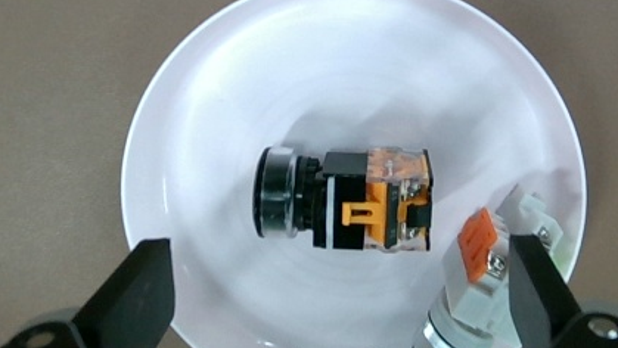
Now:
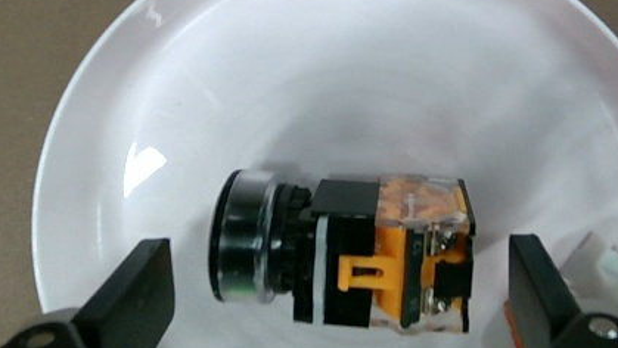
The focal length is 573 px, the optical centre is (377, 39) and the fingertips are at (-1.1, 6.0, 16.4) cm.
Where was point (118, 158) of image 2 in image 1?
[178, 141]
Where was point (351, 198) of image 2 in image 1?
[349, 164]
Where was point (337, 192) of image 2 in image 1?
[338, 160]
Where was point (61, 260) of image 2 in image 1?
[141, 215]
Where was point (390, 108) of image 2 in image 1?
[374, 100]
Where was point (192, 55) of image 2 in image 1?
[231, 65]
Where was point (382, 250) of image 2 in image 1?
[371, 198]
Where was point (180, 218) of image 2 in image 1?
[225, 183]
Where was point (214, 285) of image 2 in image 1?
[257, 226]
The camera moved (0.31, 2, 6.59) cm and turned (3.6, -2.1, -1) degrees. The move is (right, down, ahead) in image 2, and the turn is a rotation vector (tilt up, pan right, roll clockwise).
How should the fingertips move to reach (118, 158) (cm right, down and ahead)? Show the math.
Same point in image 1: (178, 141)
Lens distortion: small
Without the rotation = (178, 141) rotated by (-3.6, 2.1, 1) degrees = (197, 174)
Disparity in x = 197 - 118 = 79 px
Pixels from centre = 197 - 377 = -180 px
Depth = (focal length * move right - pixels from centre * move ahead) / disparity = (573 * 0.31 - (-180) * 6.59) / 79 = (177.63 - (-1186.2)) / 79 = 1363.83 / 79 = 17.3 cm
Right of the camera = (x - centre x) * depth / focal length = (118 - 377) * 17.3 / 573 = -7.8 cm
Down from the camera = (y - centre y) * depth / focal length = (158 - 39) * 17.3 / 573 = 3.6 cm
From the fingertips = (right, down, depth) - fingertips = (-7.8, 3.6, 17.3) - (-1.1, 6.0, 16.4) = (-6.7, -2.4, 0.9) cm
Is that point where the fingertips would close? no
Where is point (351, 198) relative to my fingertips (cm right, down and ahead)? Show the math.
Same point in image 1: (349, 164)
Lens distortion: small
Without the rotation = (349, 164) rotated by (-3.6, 2.1, 1) degrees = (367, 202)
Disparity in x = 367 - 351 = 16 px
Pixels from centre = 367 - 377 = -10 px
Depth = (focal length * move right - pixels from centre * move ahead) / disparity = (573 * 0.31 - (-10) * 6.59) / 16 = (177.63 - (-65.9)) / 16 = 243.53 / 16 = 15.2 cm
Right of the camera = (x - centre x) * depth / focal length = (351 - 377) * 15.2 / 573 = -0.7 cm
Down from the camera = (y - centre y) * depth / focal length = (198 - 39) * 15.2 / 573 = 4.2 cm
From the fingertips = (right, down, depth) - fingertips = (-0.7, 4.2, 15.2) - (-1.1, 6.0, 16.4) = (0.4, -1.8, -1.2) cm
Is that point where the fingertips would close? no
